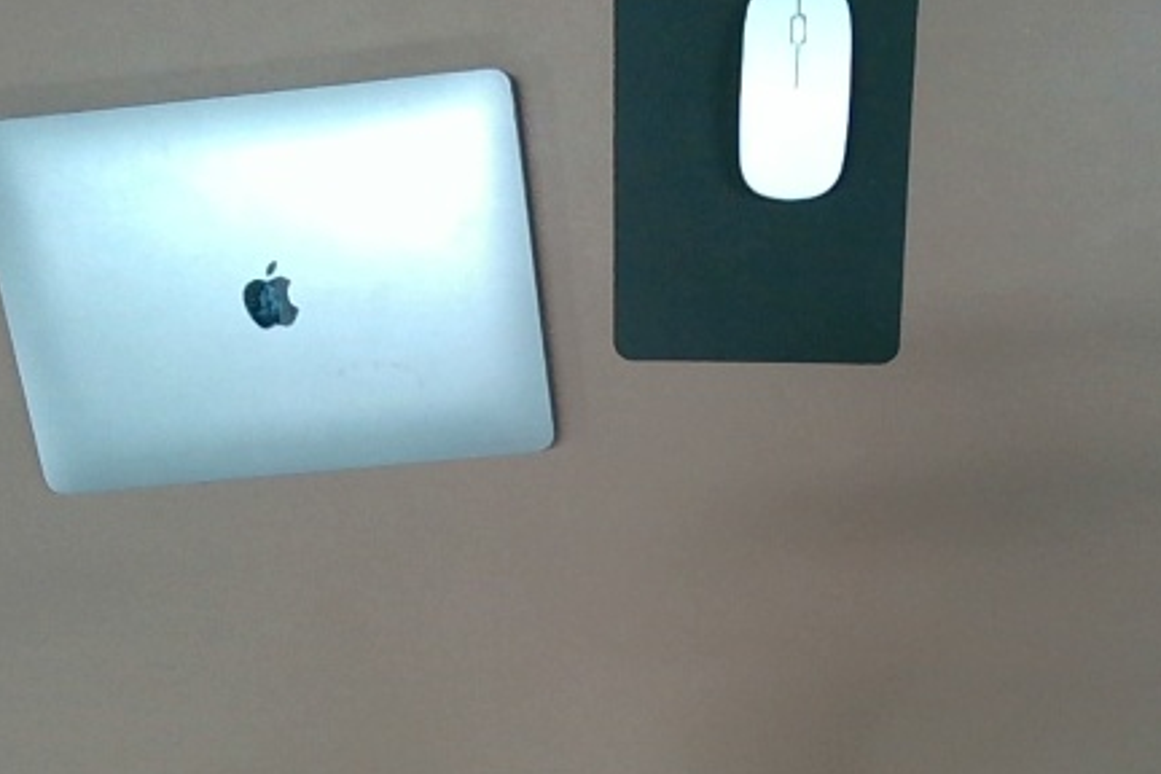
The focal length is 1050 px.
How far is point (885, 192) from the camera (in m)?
0.586
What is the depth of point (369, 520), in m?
0.628
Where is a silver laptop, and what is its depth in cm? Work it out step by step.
Location: (262, 286)
Endpoints: (5, 312), (534, 258)
Size in the image = √((534 − 5)² + (312 − 258)²) = 532 px
Physical size ≈ 31.0 cm
Depth = focal length × physical size ÷ size in the image = 1050 × 31.0 ÷ 532 = 61.2 cm
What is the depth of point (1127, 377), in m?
0.609
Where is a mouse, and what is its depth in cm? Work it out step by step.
Location: (794, 111)
Endpoints: (740, 90), (850, 90)
Size in the image = 850 − 740 = 110 px
Physical size ≈ 5.9 cm
Depth = focal length × physical size ÷ size in the image = 1050 × 5.9 ÷ 110 = 56.3 cm
